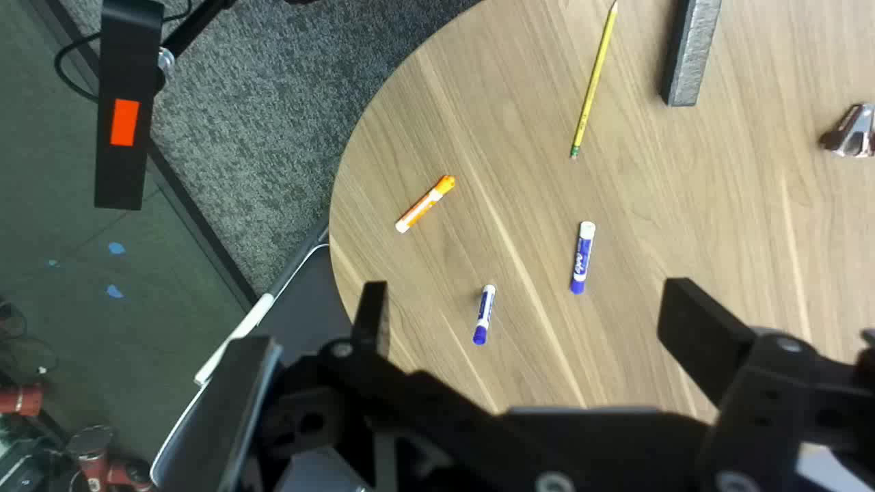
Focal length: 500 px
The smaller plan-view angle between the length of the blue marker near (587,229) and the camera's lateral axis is 89 degrees.
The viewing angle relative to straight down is 36 degrees.
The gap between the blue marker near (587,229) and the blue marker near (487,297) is 11 cm.
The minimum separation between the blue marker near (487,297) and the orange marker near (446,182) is 15 cm.
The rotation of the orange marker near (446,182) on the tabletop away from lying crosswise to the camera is 49 degrees.
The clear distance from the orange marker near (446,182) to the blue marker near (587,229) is 19 cm.
